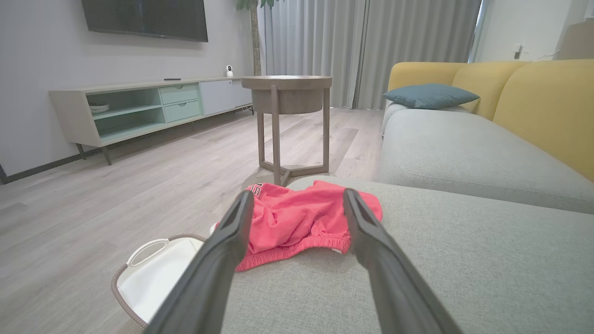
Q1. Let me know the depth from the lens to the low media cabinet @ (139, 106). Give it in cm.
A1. 178.0 centimetres

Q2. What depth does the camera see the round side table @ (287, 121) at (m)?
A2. 2.798 metres

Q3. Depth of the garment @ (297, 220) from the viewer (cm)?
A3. 32.6 centimetres

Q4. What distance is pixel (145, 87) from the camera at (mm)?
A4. 1706 millimetres

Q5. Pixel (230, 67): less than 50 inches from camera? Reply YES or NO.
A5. NO

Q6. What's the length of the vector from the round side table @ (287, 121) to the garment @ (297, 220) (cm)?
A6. 258.7 centimetres

